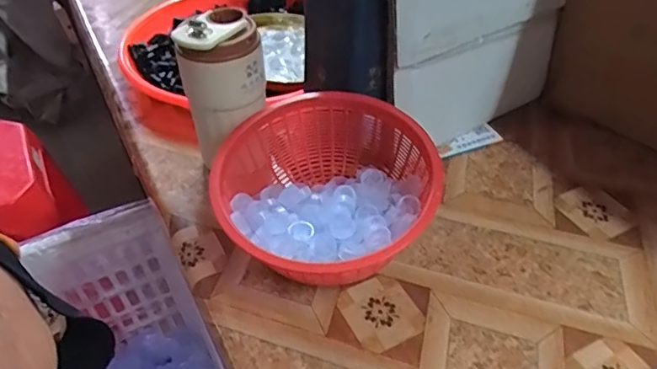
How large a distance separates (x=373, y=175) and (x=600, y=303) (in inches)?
8.40

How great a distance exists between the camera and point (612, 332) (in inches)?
15.82

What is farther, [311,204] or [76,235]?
[76,235]

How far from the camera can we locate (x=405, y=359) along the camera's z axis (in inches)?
15.45

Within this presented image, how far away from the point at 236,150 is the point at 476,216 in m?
0.23

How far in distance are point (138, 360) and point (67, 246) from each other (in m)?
0.29

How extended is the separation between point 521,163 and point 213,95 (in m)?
0.32

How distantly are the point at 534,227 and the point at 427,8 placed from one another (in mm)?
222

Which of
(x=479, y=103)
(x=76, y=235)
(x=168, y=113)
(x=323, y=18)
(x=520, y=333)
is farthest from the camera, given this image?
(x=76, y=235)

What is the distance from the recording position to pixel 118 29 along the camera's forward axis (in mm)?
781

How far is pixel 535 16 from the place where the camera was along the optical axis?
52.2 centimetres

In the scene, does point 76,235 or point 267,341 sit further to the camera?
point 76,235

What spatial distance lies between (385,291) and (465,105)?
230 millimetres

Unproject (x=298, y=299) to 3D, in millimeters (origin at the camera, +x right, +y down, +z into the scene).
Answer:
(-25, 96, 435)

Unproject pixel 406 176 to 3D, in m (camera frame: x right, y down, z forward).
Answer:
(0.070, -0.007, 0.467)

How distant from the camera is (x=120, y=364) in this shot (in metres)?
1.01

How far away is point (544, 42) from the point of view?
55.4 cm

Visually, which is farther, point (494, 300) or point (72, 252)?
point (72, 252)

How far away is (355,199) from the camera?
0.44m

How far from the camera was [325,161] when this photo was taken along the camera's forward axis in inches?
20.28

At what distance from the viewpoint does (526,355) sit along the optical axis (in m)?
0.39

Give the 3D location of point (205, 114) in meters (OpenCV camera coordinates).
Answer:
(-0.115, -0.065, 0.486)

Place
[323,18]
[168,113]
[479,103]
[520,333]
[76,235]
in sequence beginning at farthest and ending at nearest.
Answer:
1. [76,235]
2. [168,113]
3. [479,103]
4. [323,18]
5. [520,333]
